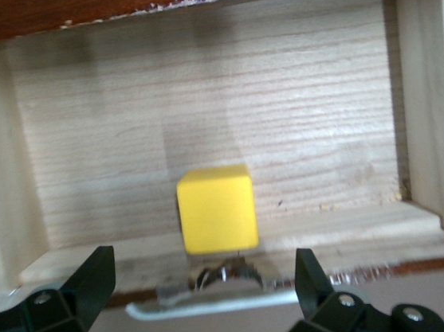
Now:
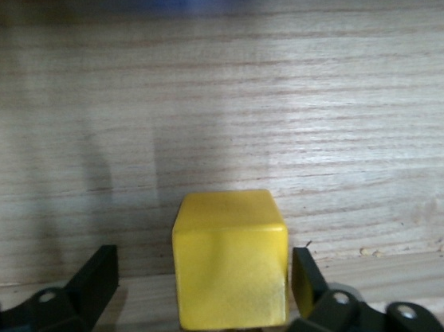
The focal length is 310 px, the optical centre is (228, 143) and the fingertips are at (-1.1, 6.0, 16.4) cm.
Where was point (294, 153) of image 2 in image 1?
[262, 136]
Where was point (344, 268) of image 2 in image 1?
[307, 218]
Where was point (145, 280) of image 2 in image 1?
[162, 236]
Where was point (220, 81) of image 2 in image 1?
[206, 89]
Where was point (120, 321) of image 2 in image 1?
[145, 257]
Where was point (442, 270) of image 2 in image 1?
[377, 212]
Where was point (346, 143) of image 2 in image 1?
[299, 126]
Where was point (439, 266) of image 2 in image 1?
[376, 210]
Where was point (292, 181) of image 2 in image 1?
[263, 157]
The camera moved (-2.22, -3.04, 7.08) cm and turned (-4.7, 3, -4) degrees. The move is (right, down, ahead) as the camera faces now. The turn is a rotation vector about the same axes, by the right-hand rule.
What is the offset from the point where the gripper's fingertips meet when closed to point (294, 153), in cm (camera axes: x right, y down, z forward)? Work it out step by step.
Match in image 1: (262, 136)
Lens distortion: small
Corrected for the turn = (262, 136) rotated by (4.7, -3, 4) degrees = (247, 112)
Shift in x = 247 - 294 = -47 px
Pixels from centre = 247 - 228 = 19 px
Depth = (focal length * move right - pixels from centre * move ahead) / shift = (310 * (-2.22) - 19 * 7.08) / (-47) = (-688.2 - 134.52) / (-47) = -822.72 / (-47) = 17.5 cm
Right of the camera = (x - centre x) * depth / focal length = (294 - 228) * 17.5 / 310 = 3.7 cm
Down from the camera = (y - centre y) * depth / focal length = (153 - 143) * 17.5 / 310 = 0.6 cm
From the fingertips = (right, down, depth) - fingertips = (3.7, 0.6, 17.5) - (-1.1, 6.0, 16.4) = (4.8, -5.4, 1.1) cm
Is that point where the fingertips would close? no
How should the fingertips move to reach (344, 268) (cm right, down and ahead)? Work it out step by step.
Match in image 1: (307, 218)
Lens distortion: small
Corrected for the turn = (307, 218) rotated by (4.7, -3, 4) degrees = (284, 195)
Shift in y = 195 - 268 = -73 px
Pixels from centre = 195 - 143 = 52 px
Depth = (focal length * move down - pixels from centre * move ahead) / shift = (310 * (-3.04) - 52 * 7.08) / (-73) = (-942.4 - 368.16) / (-73) = -1310.56 / (-73) = 18.0 cm
Right of the camera = (x - centre x) * depth / focal length = (344 - 228) * 18.0 / 310 = 6.7 cm
Down from the camera = (y - centre y) * depth / focal length = (268 - 143) * 18.0 / 310 = 7.3 cm
From the fingertips = (right, down, depth) - fingertips = (6.7, 7.3, 18.0) - (-1.1, 6.0, 16.4) = (7.8, 1.3, 1.6) cm
Is that point where the fingertips would close? no
